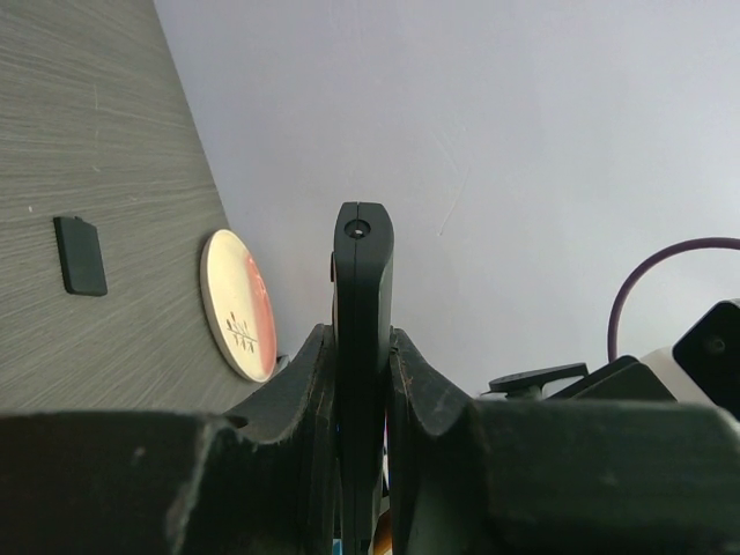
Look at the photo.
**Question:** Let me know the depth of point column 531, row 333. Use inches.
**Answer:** 30.2 in

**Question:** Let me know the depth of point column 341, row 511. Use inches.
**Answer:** 5.0 in

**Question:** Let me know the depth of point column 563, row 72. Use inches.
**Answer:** 26.2 in

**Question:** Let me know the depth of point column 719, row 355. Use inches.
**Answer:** 7.7 in

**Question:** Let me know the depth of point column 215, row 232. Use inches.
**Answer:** 24.2 in

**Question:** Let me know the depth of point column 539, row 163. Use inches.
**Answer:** 27.5 in

